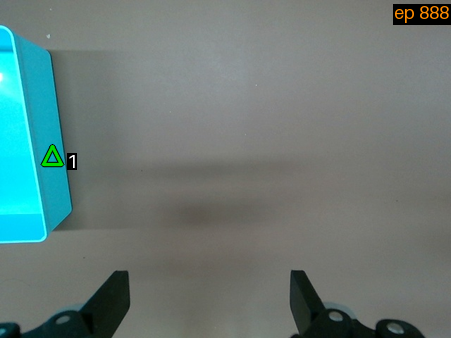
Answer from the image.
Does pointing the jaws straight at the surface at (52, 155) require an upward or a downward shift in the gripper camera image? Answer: up
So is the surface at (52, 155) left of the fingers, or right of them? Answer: left
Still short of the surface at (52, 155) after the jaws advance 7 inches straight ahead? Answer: yep
